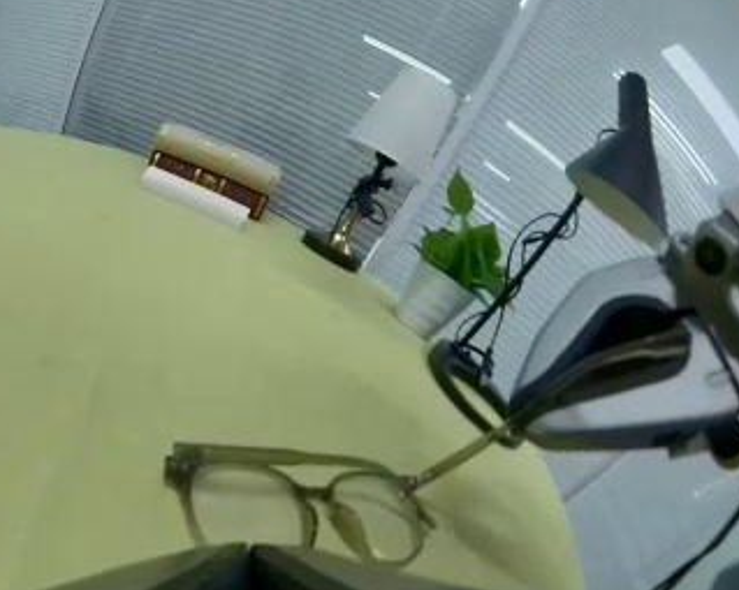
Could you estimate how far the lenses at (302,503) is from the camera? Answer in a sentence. The distance from the camera to the lenses at (302,503) is 13.9 centimetres.
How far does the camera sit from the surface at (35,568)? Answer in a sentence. The camera sees the surface at (35,568) at a depth of 4.7 centimetres.
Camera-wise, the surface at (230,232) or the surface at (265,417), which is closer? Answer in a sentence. The surface at (230,232) and the surface at (265,417) differ in depth, and the closer of them is the surface at (265,417).
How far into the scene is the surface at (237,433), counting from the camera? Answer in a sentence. The z-distance from the camera to the surface at (237,433) is 15.1 centimetres.
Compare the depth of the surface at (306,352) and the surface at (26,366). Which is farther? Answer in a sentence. In this photo, of the surface at (306,352) and the surface at (26,366), the more distant one is the surface at (306,352).
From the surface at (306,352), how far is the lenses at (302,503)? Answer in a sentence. The actual distance between the surface at (306,352) and the lenses at (302,503) is close to 14.4 centimetres.
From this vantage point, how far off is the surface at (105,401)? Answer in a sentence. The camera is separated from the surface at (105,401) by 11.4 centimetres.
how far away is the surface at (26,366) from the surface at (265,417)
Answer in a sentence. The real-world distance between the surface at (265,417) and the surface at (26,366) is approximately 12.4 centimetres.
